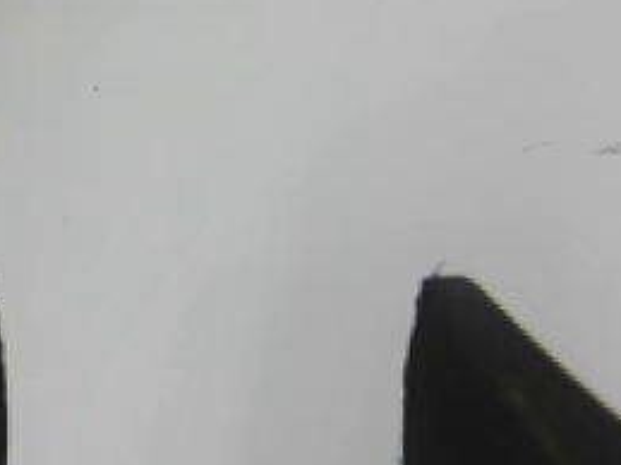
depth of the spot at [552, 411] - 9.5 centimeters.
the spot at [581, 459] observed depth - 8.9 centimeters.
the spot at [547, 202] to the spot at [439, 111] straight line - 4.5 centimeters.
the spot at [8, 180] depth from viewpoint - 36.2 centimeters.
